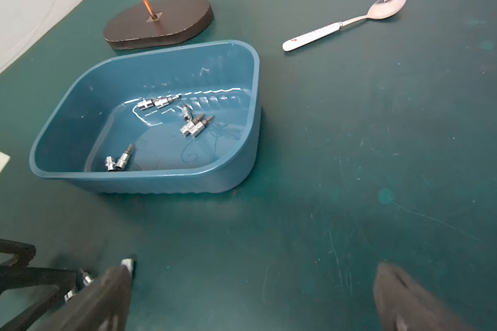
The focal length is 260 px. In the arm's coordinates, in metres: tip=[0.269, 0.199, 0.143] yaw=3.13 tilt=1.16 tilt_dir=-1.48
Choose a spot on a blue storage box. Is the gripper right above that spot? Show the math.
Blue storage box: at (96, 122)
Spot straight below the gripper: (289, 326)
Gap right in the image: about -0.241 m
Gap up in the image: about 0.217 m
Image right, in the arm's axes = (cos(yaw), sin(yaw)) = (cos(3.13), sin(3.13)) = (-1.000, 0.012)
Image up, in the arm's axes = (-sin(yaw), cos(yaw)) = (-0.012, -1.000)
Move = gap right * image right + gap up * image up = -0.241 * (-1.000, 0.012) + 0.217 * (-0.012, -1.000) = (0.238, -0.220) m
Target = tip + move = (0.269, 0.199) + (0.238, -0.220) = (0.507, -0.021) m
Length of the move = sqrt(0.238^2 + (-0.220)^2) = 0.324 m
Lined up (within 0.02 m)? 0.324 >= 0.02, so no
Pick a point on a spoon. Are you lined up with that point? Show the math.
Spoon: at (389, 4)
Spot straight below the gripper: (289, 326)
Gap right in the image: about 0.181 m
Gap up in the image: about 0.358 m
Image right, in the arm's axes = (cos(yaw), sin(yaw)) = (cos(3.13), sin(3.13)) = (-1.000, 0.012)
Image up, in the arm's axes = (-sin(yaw), cos(yaw)) = (-0.012, -1.000)
Move = gap right * image right + gap up * image up = 0.181 * (-1.000, 0.012) + 0.358 * (-0.012, -1.000) = (-0.185, -0.356) m
Target = tip + move = (0.269, 0.199) + (-0.185, -0.356) = (0.084, -0.157) m
Length of the move = sqrt((-0.185)^2 + (-0.356)^2) = 0.401 m
Lined up (within 0.02 m)? 0.401 >= 0.02, so no
